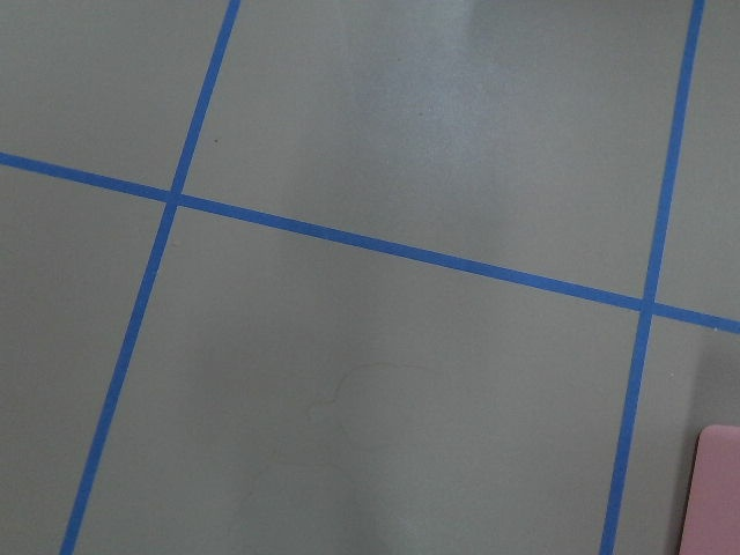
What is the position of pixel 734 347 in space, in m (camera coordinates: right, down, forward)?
(0.294, 0.058, 0.428)

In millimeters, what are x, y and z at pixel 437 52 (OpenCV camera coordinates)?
(58, -192, 459)

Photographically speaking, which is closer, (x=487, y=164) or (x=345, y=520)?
(x=345, y=520)

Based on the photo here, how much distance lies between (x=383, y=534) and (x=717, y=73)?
0.476 metres

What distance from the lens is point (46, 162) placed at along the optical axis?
444 millimetres

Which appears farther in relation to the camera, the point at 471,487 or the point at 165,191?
the point at 165,191

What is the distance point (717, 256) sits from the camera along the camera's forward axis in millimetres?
438

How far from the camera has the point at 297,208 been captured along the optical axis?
44.1 centimetres

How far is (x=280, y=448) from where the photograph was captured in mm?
417

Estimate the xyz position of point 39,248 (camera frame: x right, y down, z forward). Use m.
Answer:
(-0.271, -0.023, 0.436)

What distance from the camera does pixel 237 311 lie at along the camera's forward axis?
16.93 inches

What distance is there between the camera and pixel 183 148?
0.446 meters

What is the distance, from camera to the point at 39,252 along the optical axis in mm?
436

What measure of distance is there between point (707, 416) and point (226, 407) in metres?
0.380

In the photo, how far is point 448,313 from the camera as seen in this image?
0.431 m

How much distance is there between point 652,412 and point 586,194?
0.598ft

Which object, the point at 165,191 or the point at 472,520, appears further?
the point at 165,191

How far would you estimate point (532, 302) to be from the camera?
43.2 centimetres

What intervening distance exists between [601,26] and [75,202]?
473 mm

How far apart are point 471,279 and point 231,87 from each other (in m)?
0.258

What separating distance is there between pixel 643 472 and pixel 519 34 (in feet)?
1.233
